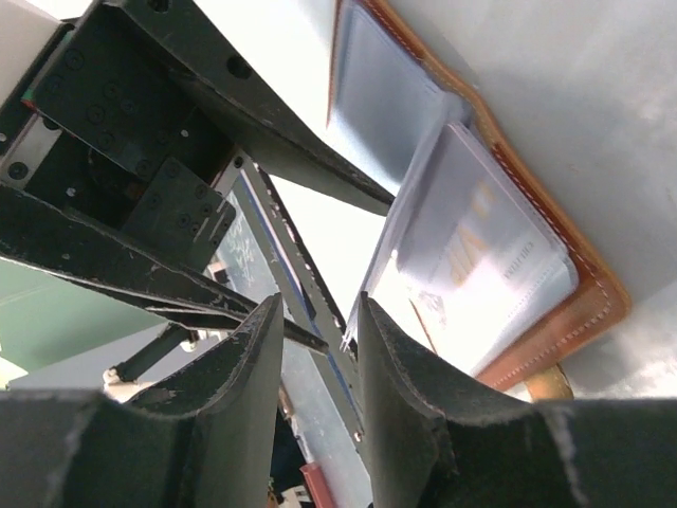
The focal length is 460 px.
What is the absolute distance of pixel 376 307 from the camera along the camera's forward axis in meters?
0.131

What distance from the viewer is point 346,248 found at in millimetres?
289

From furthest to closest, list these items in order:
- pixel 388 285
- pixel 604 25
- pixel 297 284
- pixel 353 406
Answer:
pixel 297 284 > pixel 353 406 > pixel 388 285 > pixel 604 25

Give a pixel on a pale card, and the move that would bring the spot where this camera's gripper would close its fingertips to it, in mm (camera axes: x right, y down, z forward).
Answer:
[480, 248], offset (52, -19, -1)

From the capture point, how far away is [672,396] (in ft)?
0.390

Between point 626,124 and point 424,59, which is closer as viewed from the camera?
point 626,124

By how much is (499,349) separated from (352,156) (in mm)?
107

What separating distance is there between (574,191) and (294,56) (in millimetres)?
186

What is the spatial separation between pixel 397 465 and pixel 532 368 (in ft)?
0.299

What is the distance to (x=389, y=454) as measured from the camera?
0.081m

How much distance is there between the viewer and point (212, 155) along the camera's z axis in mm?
192

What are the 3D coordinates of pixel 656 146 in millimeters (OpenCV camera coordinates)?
(69, -23, 101)

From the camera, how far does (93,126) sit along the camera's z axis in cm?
15.2

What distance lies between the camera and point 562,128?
120 millimetres

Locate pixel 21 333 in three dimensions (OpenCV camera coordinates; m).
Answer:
(-1.267, 0.319, 1.763)

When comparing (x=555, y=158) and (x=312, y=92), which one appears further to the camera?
(x=312, y=92)

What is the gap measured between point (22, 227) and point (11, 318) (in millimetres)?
1937

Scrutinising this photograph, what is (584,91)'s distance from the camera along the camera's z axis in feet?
0.364
